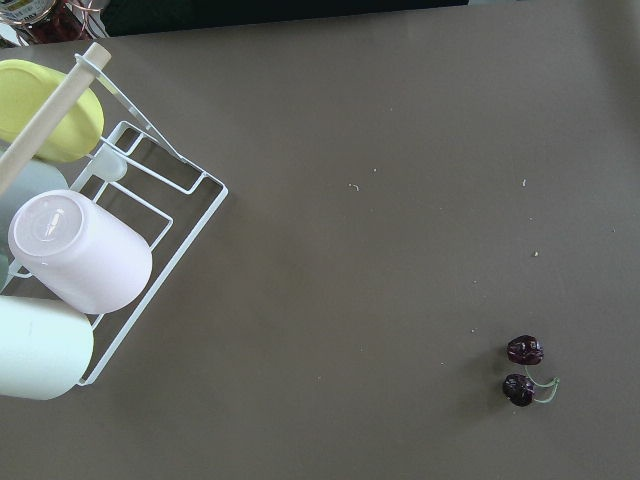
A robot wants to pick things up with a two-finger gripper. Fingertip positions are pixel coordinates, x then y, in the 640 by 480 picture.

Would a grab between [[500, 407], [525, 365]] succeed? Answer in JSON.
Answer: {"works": false, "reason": "blocked"}

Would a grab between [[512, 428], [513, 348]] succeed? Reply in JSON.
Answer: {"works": false, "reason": "blocked"}

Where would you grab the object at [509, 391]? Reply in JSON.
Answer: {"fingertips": [[489, 375], [536, 395]]}

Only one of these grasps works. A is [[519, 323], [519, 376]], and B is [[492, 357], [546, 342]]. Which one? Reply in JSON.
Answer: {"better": "B", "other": "blocked"}

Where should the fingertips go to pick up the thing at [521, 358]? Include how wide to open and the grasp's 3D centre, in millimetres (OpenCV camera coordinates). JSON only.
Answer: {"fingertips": [[486, 334], [554, 368]], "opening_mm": 66, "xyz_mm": [181, 98, 421]}

